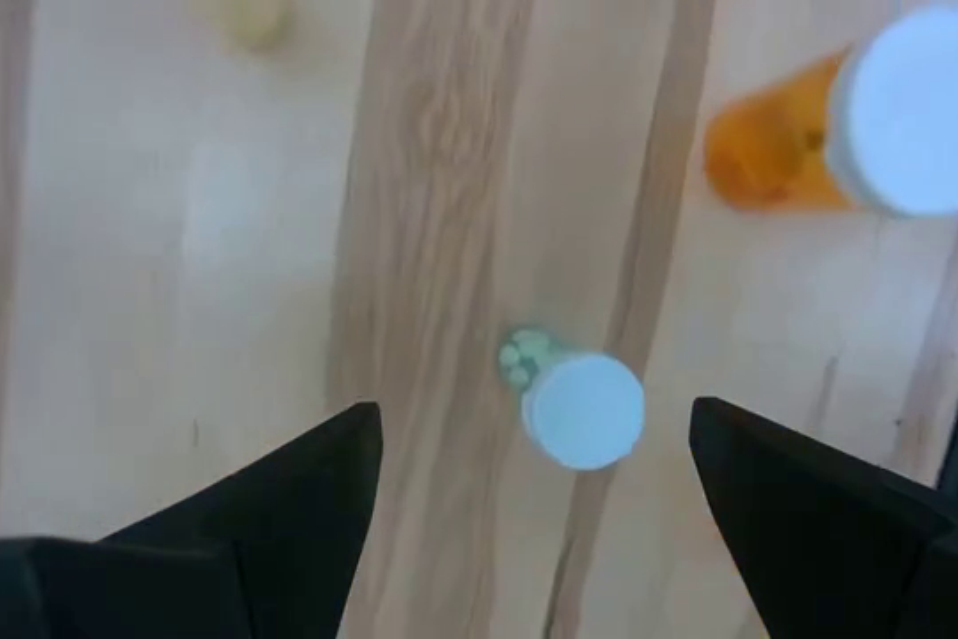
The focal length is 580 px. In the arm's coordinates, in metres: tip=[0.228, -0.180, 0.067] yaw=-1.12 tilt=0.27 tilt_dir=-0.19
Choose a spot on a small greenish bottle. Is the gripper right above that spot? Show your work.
Small greenish bottle: pixel (582, 409)
Going straight down, the gripper lands at: (517, 406)
Error right in the picture ≈ 0.014 m
Error up in the picture ≈ -0.001 m
Picture right, in the arm's axes = (cos(yaw), sin(yaw)) = (cos(-1.12), sin(-1.12)) = (0.436, -0.900)
Picture up, in the arm's axes = (-sin(yaw), cos(yaw)) = (0.900, 0.436)
Move = error right × picture right + error up × picture up = 0.014 × (0.436, -0.900) + (-0.001) × (0.900, 0.436) = (0.005, -0.013) m
New position = tip + move = (0.228, -0.180) + (0.005, -0.013) = (0.233, -0.193) m
Length of the move = √(0.005² + (-0.013)²) = 0.014 m
Lined up (within 0.02 m)? 0.014 < 0.02, so yes
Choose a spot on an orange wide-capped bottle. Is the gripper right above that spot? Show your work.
Orange wide-capped bottle: pixel (926, 107)
Going straight down, the gripper lands at: (517, 406)
Error right in the picture ≈ 0.083 m
Error up in the picture ≈ 0.062 m
Picture right, in the arm's axes = (cos(yaw), sin(yaw)) = (cos(-1.12), sin(-1.12)) = (0.436, -0.900)
Picture up, in the arm's axes = (-sin(yaw), cos(yaw)) = (0.900, 0.436)
Move = error right × picture right + error up × picture up = 0.083 × (0.436, -0.900) + 0.062 × (0.900, 0.436) = (0.092, -0.048) m
New position = tip + move = (0.228, -0.180) + (0.092, -0.048) = (0.320, -0.228) m
Length of the move = √(0.092² + (-0.048)²) = 0.104 m
Lined up (within 0.02 m)? 0.104 ≥ 0.02, so no
